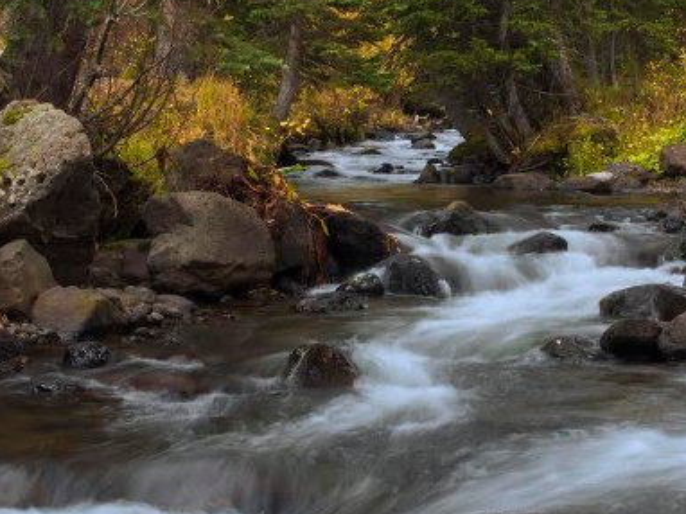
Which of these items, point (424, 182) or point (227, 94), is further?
point (424, 182)

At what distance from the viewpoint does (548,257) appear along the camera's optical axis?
14.3 metres

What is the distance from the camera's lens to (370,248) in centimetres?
1442

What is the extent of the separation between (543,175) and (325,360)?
492 inches

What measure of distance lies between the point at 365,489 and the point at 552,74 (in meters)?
17.9

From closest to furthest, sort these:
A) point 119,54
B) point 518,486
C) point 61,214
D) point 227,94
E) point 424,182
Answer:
1. point 518,486
2. point 61,214
3. point 119,54
4. point 227,94
5. point 424,182

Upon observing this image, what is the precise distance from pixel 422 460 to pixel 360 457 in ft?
1.40

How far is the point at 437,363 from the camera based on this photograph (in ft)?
35.4

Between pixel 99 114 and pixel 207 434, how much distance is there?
19.1 feet

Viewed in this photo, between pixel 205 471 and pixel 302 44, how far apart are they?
524 inches

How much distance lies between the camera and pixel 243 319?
39.7 feet

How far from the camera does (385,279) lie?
13572 millimetres

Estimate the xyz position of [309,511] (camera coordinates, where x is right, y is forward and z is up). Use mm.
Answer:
(-196, 7853, -1571)

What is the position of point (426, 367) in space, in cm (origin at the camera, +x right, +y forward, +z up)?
(72, 1066, -94)

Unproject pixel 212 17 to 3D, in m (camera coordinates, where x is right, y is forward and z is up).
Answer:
(-1.47, 14.23, 2.72)

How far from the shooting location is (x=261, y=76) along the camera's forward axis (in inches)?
706

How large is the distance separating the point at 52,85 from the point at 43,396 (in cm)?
534

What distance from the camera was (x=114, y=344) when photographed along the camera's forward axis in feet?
36.8

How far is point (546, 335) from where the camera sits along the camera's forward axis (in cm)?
1150

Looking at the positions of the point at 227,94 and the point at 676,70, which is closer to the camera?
the point at 227,94

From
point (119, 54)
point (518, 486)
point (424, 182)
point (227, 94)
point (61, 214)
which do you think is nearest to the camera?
point (518, 486)

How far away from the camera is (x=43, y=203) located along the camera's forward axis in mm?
11808

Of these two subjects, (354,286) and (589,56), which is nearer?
(354,286)
